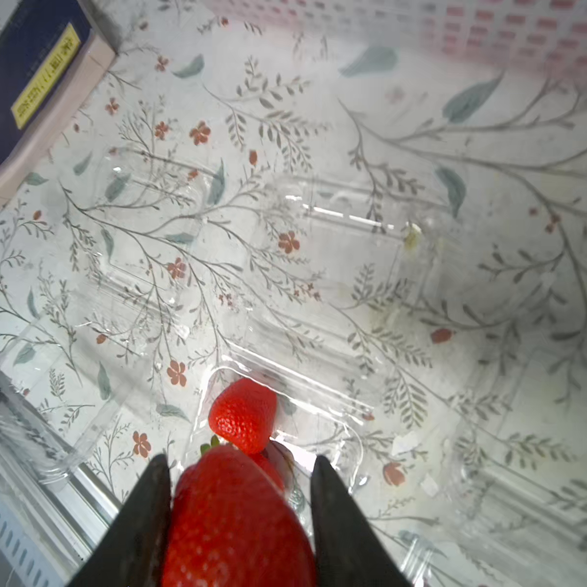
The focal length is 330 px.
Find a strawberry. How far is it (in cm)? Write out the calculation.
Location: (237, 541)
Edges: (171, 516), (295, 516)
Apparent span = 295 − 171 = 124 px
Actual span ≈ 2.7 cm
Depth = focal length × actual span / apparent span = 330 × 2.7 / 124 = 7.2 cm
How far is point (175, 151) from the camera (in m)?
0.254
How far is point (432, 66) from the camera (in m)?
0.189
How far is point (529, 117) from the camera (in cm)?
17.2
